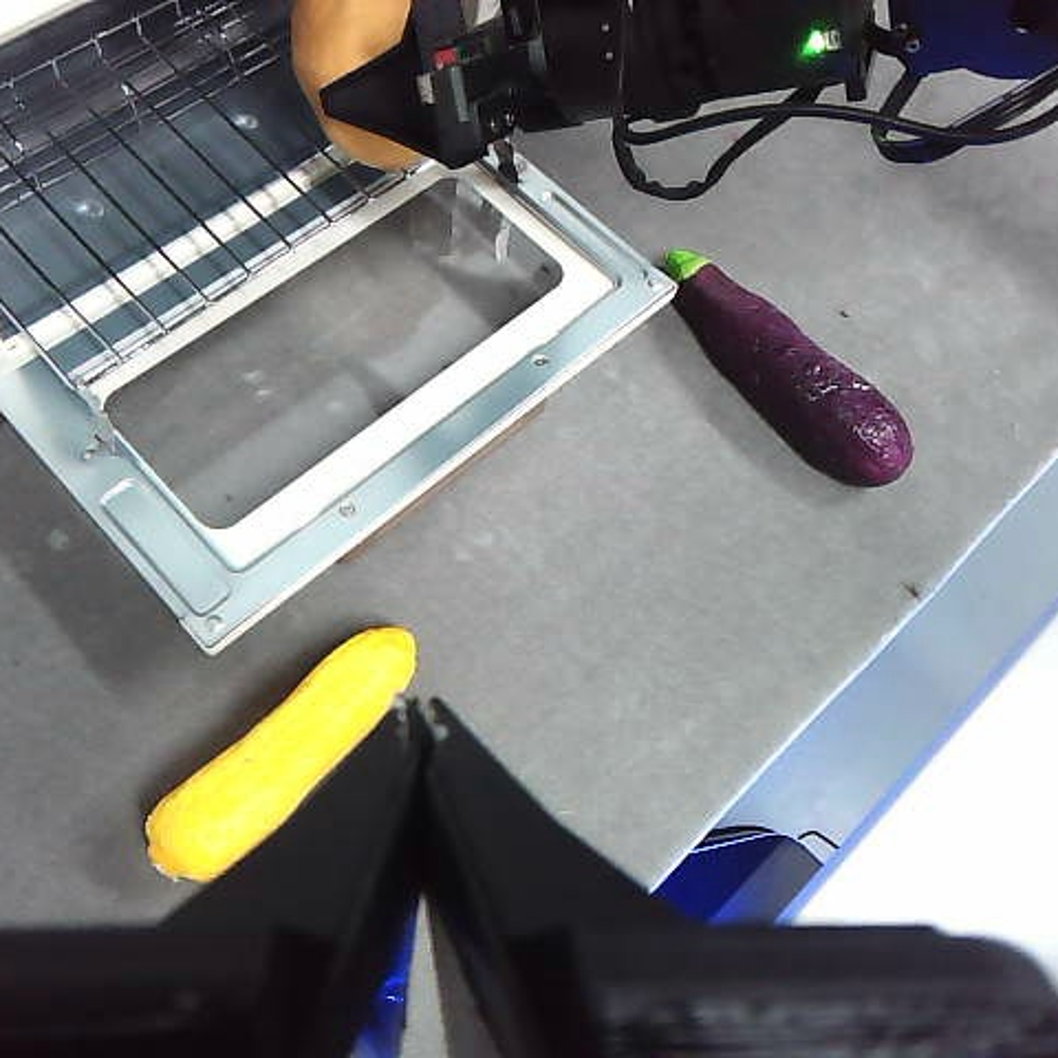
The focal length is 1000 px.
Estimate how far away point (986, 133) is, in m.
0.386
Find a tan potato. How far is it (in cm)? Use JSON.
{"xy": [342, 67], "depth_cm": 42.1}
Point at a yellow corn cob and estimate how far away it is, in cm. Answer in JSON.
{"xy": [278, 752], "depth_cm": 39.1}
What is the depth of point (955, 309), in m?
0.555
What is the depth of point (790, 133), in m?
0.604
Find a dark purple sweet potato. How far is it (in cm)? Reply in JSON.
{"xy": [794, 375], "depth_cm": 49.0}
